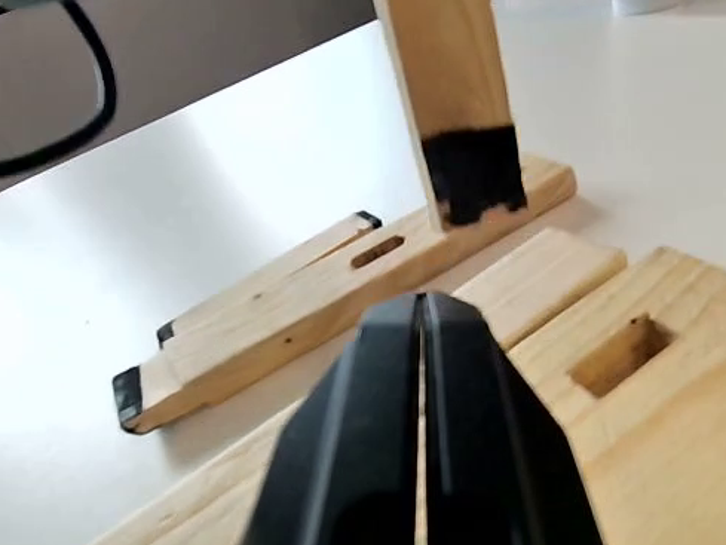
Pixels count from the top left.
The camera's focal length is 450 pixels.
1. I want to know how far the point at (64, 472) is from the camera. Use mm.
Roughly 203mm from the viewpoint.
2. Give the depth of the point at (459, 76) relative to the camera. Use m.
I'd say 0.103m.
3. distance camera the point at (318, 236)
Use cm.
About 26.6cm from the camera.
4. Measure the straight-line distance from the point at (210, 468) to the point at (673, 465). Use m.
Roughly 0.137m in a straight line.
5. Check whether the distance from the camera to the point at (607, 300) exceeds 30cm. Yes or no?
no
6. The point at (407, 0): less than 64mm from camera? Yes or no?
no
